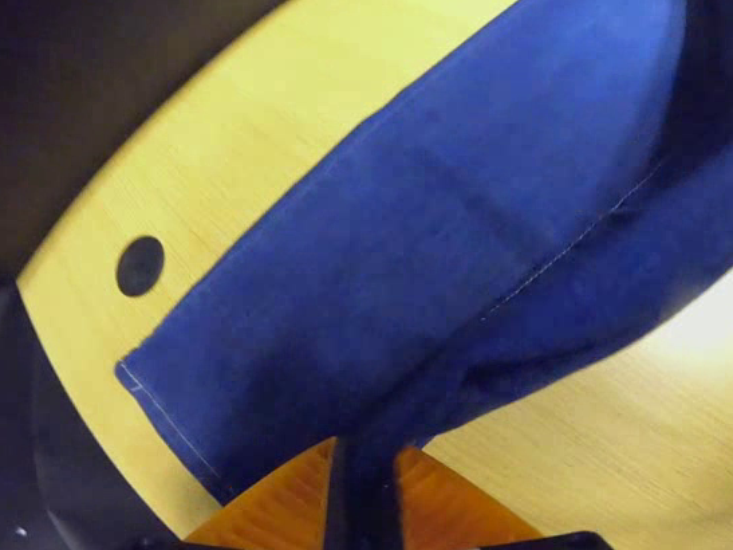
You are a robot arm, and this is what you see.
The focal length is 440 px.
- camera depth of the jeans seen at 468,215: 23.5 centimetres.
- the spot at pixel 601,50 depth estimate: 21.7 centimetres.
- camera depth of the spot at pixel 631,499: 18.9 centimetres.
